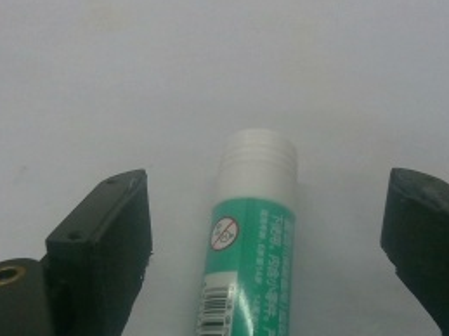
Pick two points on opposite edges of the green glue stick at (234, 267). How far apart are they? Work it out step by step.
Actual span ≈ 2.3 cm
Endpoints: (205, 266), (289, 271)
Span in the image = √((289 − 205)² + (271 − 266)²) = 84 px
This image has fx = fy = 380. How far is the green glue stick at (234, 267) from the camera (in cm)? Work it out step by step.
Depth = focal length × actual span ÷ span in the image = 380 × 2.3 ÷ 84 = 10.4 cm
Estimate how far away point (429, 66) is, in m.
0.169
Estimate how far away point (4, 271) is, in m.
0.068
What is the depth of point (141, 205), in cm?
9.4
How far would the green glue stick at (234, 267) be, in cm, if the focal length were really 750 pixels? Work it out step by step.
Depth = focal length × actual span ÷ span in the image = 750 × 2.3 ÷ 84 = 20.5 cm
